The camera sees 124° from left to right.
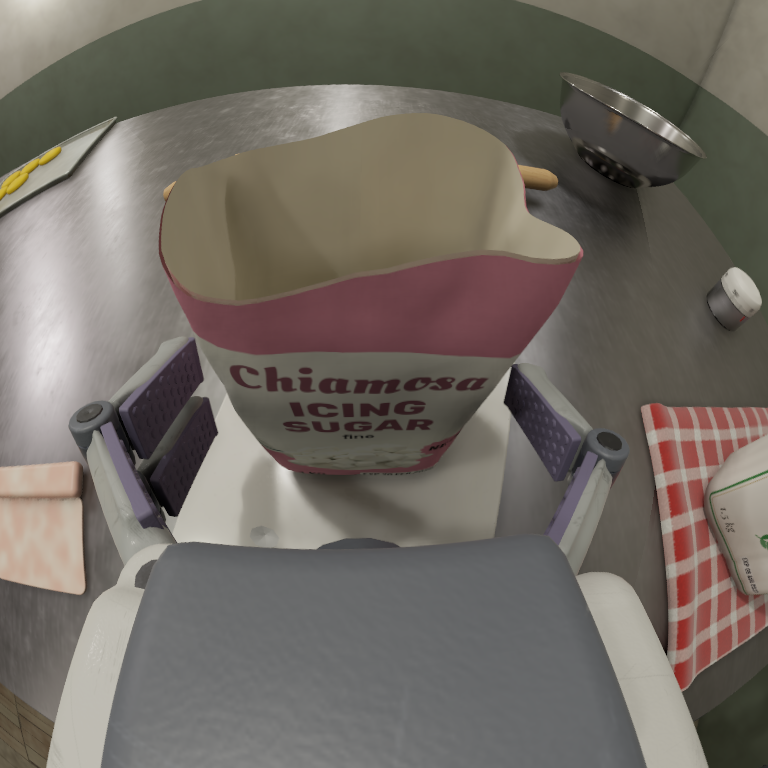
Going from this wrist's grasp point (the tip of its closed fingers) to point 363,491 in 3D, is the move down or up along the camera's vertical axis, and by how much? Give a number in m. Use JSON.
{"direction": "down", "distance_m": 0.055}

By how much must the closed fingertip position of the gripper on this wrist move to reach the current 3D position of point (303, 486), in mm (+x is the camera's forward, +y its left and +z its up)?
(45, 32, -53)

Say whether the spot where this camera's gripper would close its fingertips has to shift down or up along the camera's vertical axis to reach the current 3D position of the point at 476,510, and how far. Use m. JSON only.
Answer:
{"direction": "down", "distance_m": 0.067}

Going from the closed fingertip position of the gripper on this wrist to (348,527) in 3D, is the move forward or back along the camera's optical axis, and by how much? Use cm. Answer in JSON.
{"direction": "forward", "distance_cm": 3.7}

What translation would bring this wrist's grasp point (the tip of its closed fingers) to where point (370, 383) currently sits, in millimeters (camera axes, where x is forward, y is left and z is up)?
(-49, -7, 1)

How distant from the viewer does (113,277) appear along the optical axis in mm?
263

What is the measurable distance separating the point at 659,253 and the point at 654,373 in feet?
0.69

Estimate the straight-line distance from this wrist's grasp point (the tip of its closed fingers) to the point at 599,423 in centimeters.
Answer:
19.1

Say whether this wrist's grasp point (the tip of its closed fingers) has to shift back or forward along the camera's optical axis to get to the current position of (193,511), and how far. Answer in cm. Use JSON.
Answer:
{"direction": "forward", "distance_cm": 3.3}

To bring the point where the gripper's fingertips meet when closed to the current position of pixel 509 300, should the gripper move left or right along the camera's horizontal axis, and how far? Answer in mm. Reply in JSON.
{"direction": "right", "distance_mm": 32}

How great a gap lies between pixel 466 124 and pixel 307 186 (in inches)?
2.07

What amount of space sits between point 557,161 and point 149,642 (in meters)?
0.59

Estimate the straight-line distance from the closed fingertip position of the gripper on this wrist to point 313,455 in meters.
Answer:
0.03

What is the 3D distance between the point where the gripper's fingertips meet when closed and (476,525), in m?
0.10

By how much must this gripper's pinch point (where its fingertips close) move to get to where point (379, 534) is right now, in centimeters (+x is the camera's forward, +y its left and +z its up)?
(3.6, -0.8, -7.6)

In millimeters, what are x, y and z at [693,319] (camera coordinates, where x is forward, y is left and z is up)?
(285, -347, 72)

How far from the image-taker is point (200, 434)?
4.78 inches

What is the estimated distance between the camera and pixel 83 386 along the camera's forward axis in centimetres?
21.2

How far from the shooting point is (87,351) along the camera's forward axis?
22.6cm

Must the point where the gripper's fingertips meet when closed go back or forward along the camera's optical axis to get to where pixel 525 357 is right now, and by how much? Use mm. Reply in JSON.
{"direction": "forward", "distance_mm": 111}
